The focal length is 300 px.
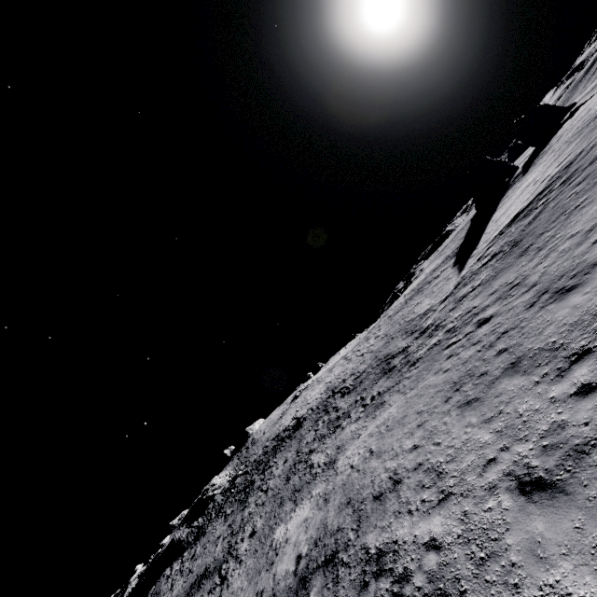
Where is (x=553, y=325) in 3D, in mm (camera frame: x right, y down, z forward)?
(6550, 683, 7664)

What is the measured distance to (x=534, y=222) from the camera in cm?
1556

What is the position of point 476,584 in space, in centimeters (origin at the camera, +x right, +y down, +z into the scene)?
(269, 433, 452)

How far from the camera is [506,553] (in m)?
4.43

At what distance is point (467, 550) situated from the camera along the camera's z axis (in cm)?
506

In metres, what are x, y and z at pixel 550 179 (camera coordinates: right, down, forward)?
(16.34, -7.70, 19.33)

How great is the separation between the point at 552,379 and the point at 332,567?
26.6 ft

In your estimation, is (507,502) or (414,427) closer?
(507,502)

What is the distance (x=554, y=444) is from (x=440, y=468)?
3300 mm

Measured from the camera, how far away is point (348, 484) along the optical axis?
42.1 feet

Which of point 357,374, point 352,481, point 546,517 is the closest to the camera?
point 546,517

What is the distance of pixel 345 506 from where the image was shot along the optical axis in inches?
448

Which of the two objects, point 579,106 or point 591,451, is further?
point 579,106

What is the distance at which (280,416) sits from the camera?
180ft

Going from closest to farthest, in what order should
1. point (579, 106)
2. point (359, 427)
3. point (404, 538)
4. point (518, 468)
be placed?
point (518, 468)
point (404, 538)
point (359, 427)
point (579, 106)

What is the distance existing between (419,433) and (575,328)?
18.7 feet

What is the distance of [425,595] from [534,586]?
2211 mm

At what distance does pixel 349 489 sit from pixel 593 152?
20070mm

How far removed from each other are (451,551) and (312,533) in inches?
369

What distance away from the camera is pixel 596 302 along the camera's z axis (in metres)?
6.76

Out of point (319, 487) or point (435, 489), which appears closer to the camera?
point (435, 489)

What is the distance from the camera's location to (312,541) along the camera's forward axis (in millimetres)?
12062

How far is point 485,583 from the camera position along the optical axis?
14.4 ft
